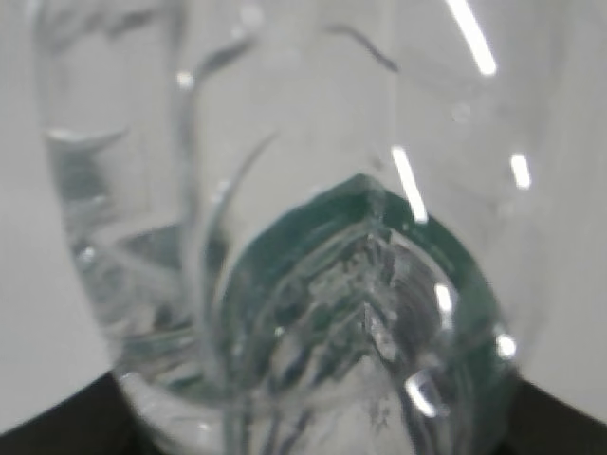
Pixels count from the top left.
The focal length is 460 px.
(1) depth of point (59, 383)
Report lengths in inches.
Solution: 14.4 inches.
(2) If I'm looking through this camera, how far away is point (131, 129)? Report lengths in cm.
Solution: 30.4 centimetres.
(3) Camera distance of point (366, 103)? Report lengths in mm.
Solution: 296 millimetres.
